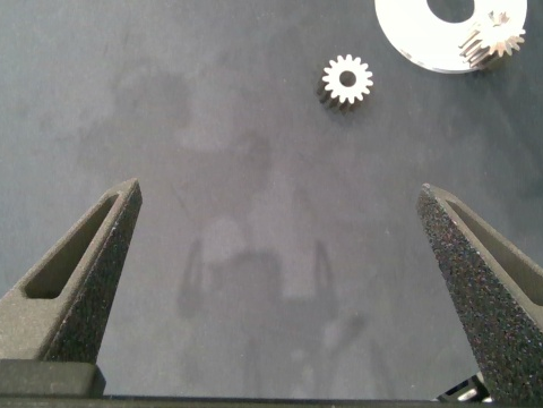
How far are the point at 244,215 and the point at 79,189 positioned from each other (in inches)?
5.62

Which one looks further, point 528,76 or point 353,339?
point 528,76

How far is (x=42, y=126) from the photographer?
30.4cm

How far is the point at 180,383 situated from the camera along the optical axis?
0.297 metres

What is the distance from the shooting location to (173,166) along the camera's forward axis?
1.027ft

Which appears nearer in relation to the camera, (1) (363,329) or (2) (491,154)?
(1) (363,329)

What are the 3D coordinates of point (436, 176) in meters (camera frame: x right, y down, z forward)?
(0.146, -0.025, 0.335)

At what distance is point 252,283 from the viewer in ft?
1.019

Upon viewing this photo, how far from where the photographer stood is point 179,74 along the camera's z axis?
12.64 inches

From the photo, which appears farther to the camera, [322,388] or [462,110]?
[462,110]

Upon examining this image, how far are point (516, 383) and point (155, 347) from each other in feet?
0.900

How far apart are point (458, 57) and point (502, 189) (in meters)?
0.126

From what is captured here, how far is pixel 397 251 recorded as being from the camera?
32.5cm

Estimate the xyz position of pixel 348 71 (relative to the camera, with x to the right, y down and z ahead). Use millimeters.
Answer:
(64, -111, 312)

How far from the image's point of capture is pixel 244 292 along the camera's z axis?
1.014 ft

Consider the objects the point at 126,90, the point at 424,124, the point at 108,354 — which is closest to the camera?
the point at 108,354

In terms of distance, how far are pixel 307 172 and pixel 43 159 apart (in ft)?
0.748

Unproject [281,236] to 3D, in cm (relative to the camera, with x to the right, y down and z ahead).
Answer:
(0.8, 2.8, 31.7)

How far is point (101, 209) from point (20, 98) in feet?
0.923

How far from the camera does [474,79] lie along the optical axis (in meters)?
0.348

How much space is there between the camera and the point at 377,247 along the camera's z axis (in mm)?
324

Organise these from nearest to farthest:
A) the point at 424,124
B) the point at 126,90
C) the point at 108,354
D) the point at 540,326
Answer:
1. the point at 540,326
2. the point at 108,354
3. the point at 126,90
4. the point at 424,124

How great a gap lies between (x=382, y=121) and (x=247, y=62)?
0.435ft
